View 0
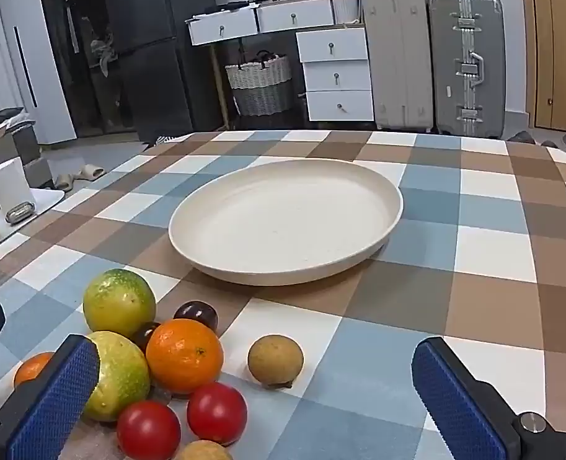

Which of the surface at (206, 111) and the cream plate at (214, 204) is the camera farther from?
surface at (206, 111)
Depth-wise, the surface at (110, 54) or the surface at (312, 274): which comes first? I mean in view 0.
surface at (312, 274)
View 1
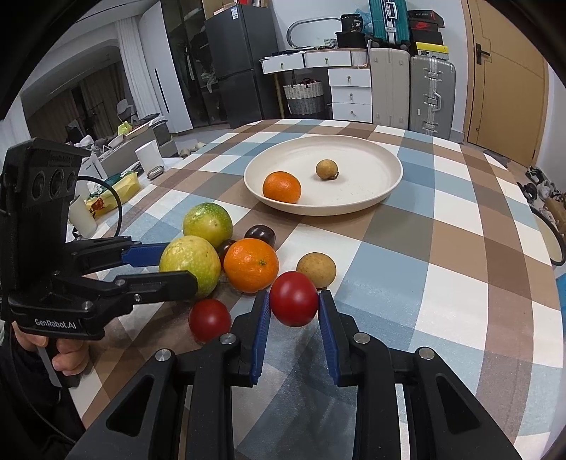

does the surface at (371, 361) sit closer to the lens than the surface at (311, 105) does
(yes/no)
Yes
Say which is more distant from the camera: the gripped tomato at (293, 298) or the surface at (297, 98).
surface at (297, 98)
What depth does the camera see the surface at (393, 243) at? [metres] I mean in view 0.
0.31
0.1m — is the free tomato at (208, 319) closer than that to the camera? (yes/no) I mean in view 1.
No
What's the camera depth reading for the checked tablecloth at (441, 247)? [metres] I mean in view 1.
0.18
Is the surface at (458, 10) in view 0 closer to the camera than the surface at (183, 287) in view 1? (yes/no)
No
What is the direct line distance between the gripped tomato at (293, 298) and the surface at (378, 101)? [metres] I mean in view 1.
1.86
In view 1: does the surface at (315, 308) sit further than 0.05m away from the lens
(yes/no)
Yes
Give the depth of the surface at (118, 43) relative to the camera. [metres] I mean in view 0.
2.14
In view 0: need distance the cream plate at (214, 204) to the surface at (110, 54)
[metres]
2.60
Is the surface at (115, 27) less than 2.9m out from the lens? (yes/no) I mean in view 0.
Yes
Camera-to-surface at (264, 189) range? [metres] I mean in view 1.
0.23
